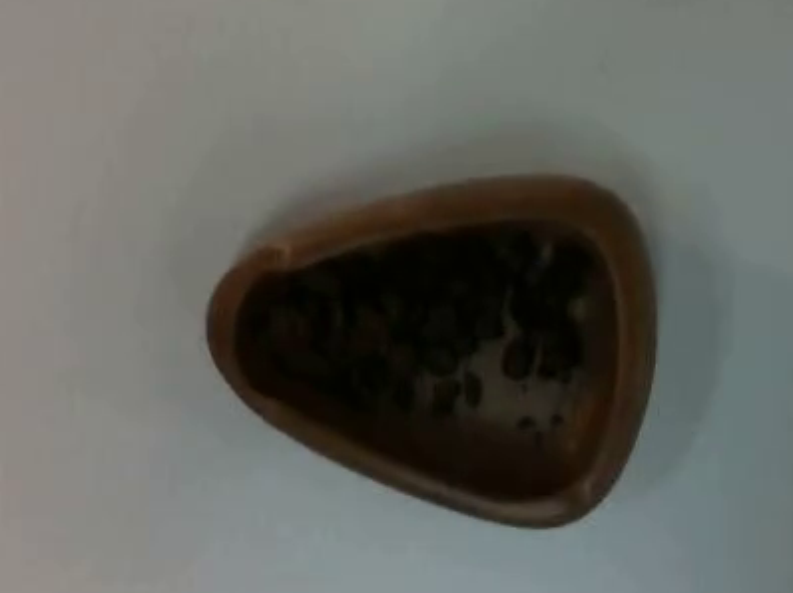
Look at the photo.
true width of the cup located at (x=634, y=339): 9.4 cm
